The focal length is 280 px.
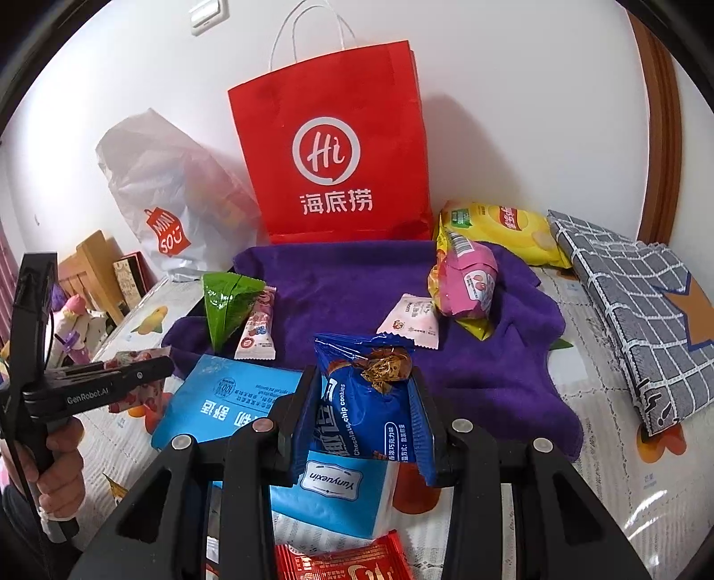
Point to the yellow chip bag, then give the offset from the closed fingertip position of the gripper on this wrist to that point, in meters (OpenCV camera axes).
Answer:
[504,227], offset (0.183, -0.136, 0.184)

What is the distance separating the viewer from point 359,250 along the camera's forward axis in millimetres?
336

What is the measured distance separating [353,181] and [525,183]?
27.8 centimetres

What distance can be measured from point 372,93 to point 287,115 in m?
0.102

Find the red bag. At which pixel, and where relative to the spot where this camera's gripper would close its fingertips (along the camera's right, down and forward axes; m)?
[330,147], offset (-0.037, -0.213, 0.142)

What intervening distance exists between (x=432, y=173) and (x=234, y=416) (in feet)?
1.314

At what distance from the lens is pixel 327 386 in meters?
0.109

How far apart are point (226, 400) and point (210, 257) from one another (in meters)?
0.300

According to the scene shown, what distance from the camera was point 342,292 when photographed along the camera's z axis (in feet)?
1.025

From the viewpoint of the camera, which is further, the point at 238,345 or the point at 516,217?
the point at 516,217

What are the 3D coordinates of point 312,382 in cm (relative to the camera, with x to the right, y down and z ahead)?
(-2.0, 3.0, 10.3)

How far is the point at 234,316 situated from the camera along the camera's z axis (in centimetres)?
25.4

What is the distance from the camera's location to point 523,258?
0.979 feet

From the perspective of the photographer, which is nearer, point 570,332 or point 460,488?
point 460,488

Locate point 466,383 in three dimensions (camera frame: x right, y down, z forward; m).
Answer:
(0.070, 0.054, 0.171)

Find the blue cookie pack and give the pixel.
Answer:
(366, 414)

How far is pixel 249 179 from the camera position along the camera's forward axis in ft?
1.387

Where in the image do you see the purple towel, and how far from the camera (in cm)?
(357, 285), 32.1 cm

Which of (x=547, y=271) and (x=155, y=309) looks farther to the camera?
(x=155, y=309)

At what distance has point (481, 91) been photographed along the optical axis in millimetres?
281

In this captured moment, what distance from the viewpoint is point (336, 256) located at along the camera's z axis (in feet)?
1.130
